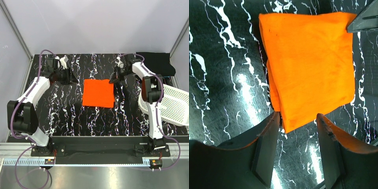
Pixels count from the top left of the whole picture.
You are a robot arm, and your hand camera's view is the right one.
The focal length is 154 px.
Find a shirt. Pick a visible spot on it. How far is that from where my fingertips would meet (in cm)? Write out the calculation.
Where the fingertips would meet: at (297, 115), depth ≈ 14.9 cm
Shirt: at (311, 63), depth ≈ 29.6 cm
Forward = object depth − fingertip depth = 29.6 − 14.9 = 14.7 cm
Right of the fingertips ≈ 2.4 cm
Down from the fingertips ≈ -8.2 cm
Distance = √(forward² + right² + down²) = √(14.7² + 2.4² + (-8.2)²) = 17.0 cm
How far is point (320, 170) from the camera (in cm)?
40.6
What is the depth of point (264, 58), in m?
0.276
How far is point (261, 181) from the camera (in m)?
0.086
